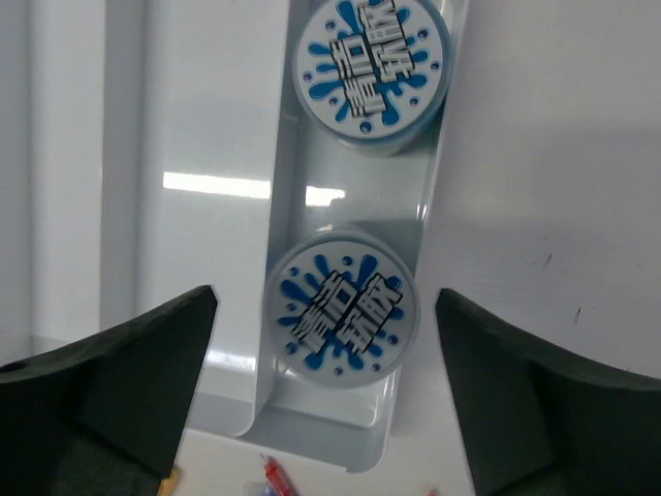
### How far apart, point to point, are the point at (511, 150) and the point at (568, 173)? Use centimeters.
Best guess: 3 centimeters.

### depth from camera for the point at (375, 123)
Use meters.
0.16 meters, roughly.

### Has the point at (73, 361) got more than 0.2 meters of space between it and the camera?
no

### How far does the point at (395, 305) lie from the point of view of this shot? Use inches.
7 inches, roughly.

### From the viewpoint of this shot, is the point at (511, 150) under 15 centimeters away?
no

